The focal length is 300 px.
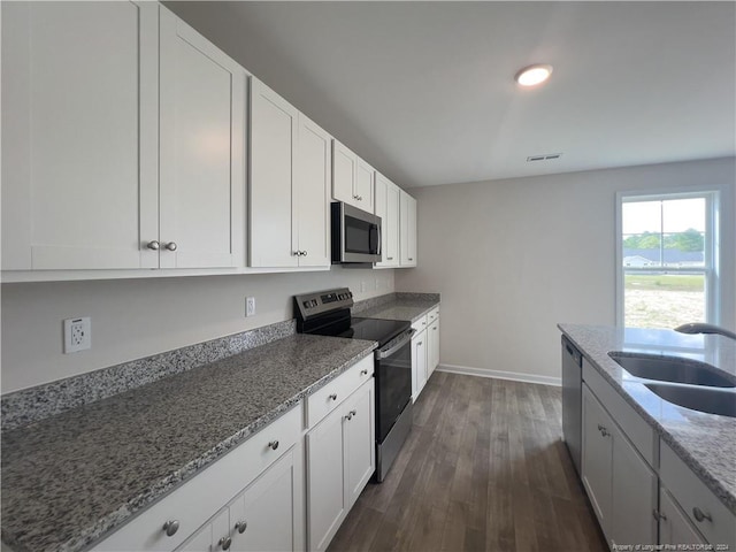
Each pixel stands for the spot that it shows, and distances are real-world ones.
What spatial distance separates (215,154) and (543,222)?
3.61 m

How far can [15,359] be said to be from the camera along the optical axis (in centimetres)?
90

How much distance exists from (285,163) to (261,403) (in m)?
1.17

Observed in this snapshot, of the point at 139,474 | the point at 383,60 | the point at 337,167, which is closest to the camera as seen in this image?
the point at 139,474

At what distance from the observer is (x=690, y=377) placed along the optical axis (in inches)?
60.6

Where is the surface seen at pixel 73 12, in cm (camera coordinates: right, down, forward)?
(-78, -70, 79)

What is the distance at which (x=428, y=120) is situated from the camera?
2184mm

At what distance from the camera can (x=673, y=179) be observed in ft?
10.2

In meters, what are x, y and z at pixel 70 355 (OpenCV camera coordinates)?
(-1.03, 0.28, 1.03)

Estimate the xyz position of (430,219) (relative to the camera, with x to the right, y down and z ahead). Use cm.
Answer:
(86, -78, 406)

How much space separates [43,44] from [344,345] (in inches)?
62.2

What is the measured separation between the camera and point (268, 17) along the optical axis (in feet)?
4.19

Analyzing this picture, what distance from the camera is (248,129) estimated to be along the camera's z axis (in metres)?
1.35

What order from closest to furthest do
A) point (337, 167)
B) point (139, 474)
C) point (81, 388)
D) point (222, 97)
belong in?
point (139, 474)
point (81, 388)
point (222, 97)
point (337, 167)

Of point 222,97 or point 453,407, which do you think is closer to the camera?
point 222,97

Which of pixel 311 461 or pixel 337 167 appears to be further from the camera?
pixel 337 167

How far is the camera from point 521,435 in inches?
98.8

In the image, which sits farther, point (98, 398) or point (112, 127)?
point (98, 398)

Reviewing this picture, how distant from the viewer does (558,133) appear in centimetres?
243

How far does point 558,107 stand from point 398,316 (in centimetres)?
200

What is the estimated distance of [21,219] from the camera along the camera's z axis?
693 millimetres

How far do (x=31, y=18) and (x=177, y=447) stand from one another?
3.69ft

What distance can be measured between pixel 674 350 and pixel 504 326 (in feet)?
6.86
